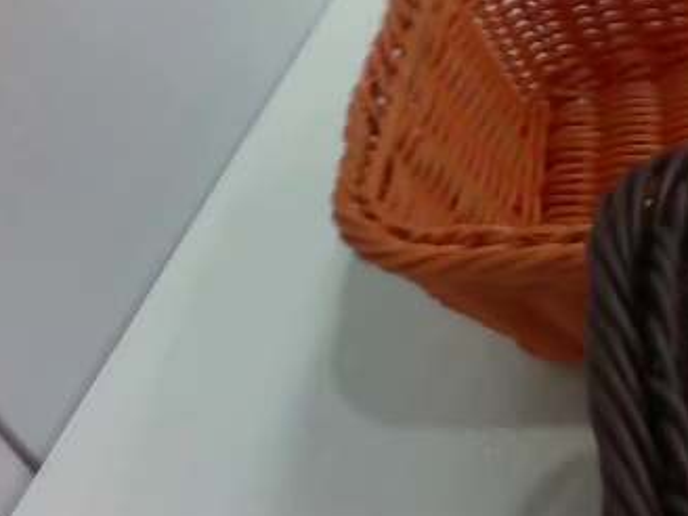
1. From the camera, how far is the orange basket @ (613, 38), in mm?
Approximately 504 mm
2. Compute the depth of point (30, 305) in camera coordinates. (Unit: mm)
Approximately 474 mm
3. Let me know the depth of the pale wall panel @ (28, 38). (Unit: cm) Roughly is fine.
Approximately 46 cm
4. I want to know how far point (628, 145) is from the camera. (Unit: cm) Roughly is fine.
Approximately 48 cm
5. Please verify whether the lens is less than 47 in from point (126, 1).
Yes
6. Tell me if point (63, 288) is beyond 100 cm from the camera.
No
